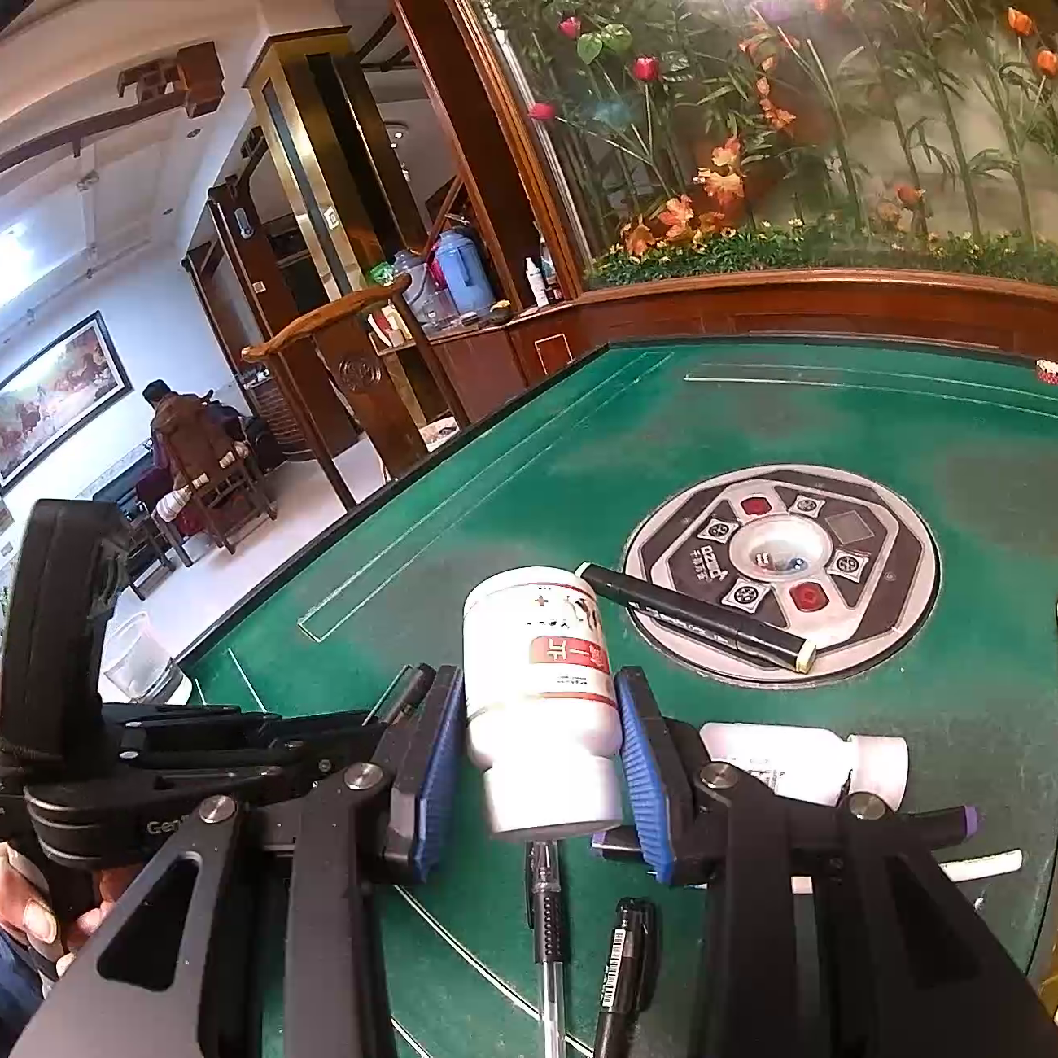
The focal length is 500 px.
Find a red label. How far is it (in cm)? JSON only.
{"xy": [545, 648], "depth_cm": 10.5}
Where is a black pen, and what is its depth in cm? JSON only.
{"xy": [631, 956], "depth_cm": 12.4}
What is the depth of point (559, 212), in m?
1.302
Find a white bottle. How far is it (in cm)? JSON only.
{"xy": [541, 696], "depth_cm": 9.8}
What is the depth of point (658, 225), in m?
1.164
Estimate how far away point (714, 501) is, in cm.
32.8
